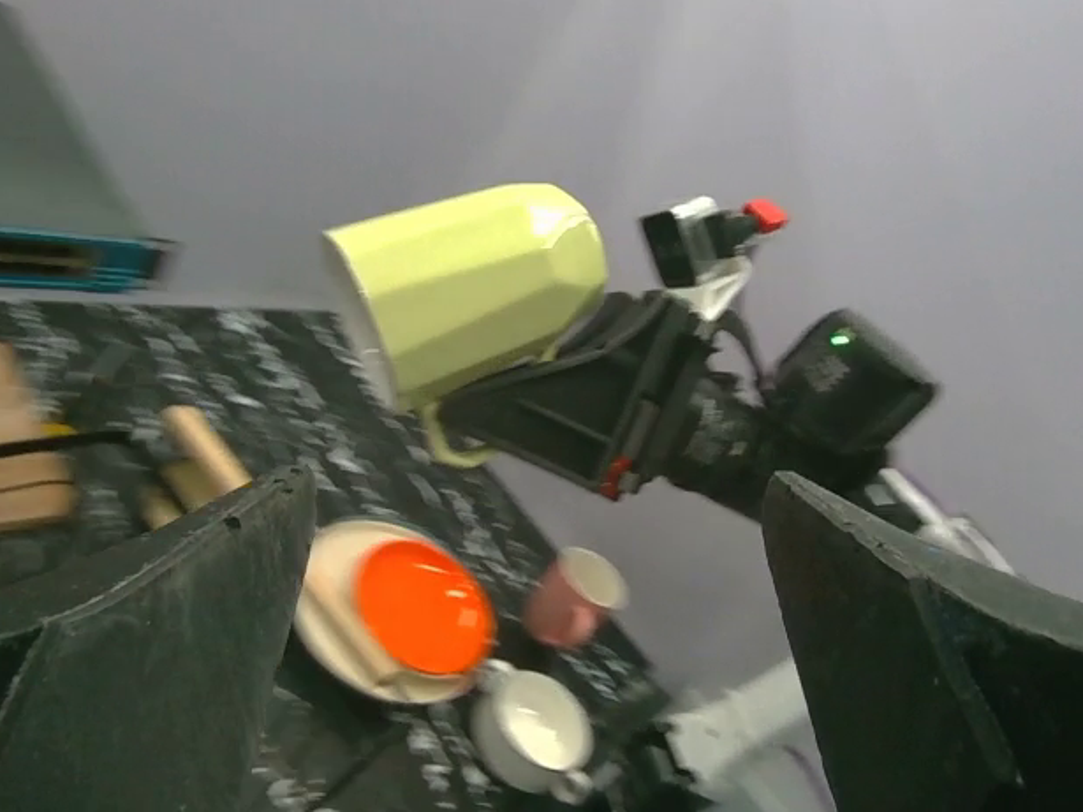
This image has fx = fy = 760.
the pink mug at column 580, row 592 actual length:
12cm
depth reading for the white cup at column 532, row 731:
73cm
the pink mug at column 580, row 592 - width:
8cm
